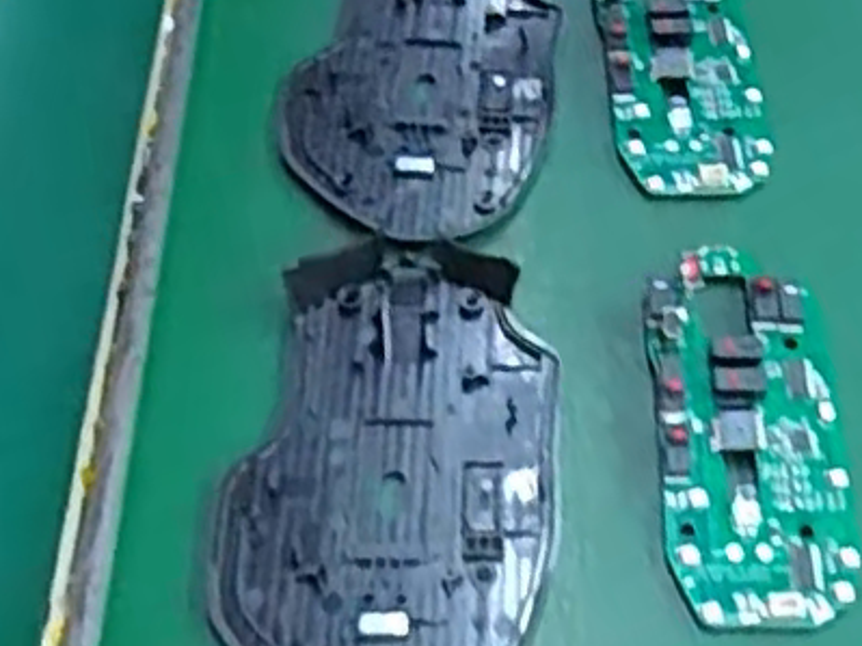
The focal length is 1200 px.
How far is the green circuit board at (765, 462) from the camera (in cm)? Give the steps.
Edges: (728, 248), (770, 633)
True size ≈ 9.4 cm
Size in pixels = sqrt((770 - 728)^2 + (633 - 248)^2) = 387 px
Distance from the camera = focal length * true size / size in pixels = 1200 * 9.4 / 387 = 29.1 cm
